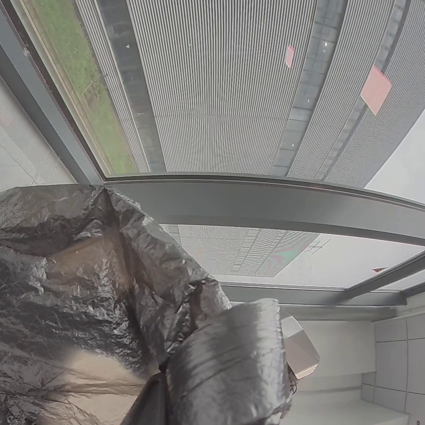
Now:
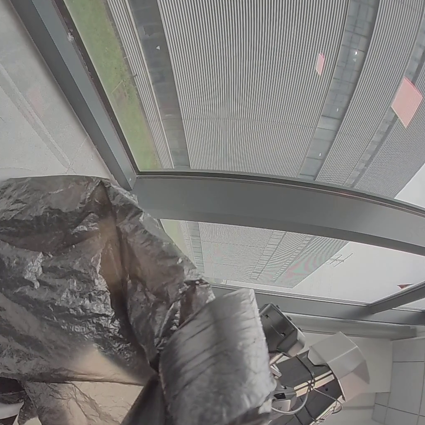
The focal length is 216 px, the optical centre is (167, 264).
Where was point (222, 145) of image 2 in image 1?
[193, 144]
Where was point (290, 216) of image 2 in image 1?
[263, 212]
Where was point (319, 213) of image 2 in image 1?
[293, 207]
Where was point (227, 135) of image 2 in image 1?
[197, 134]
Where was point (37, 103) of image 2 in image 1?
[2, 117]
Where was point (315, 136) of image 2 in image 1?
[286, 132]
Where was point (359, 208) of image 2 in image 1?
[333, 201]
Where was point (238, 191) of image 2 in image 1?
[212, 189]
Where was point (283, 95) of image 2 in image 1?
[251, 93]
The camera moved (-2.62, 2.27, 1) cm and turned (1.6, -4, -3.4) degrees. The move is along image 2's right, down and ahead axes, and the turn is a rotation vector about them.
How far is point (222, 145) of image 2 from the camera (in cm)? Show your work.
Same point in image 1: (193, 144)
Lens distortion: too large to triangulate
Estimated depth ≈ 60.3 cm
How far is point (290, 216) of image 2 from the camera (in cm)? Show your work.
Same point in image 1: (263, 212)
Lens distortion: too large to triangulate
Estimated depth ≈ 61.9 cm
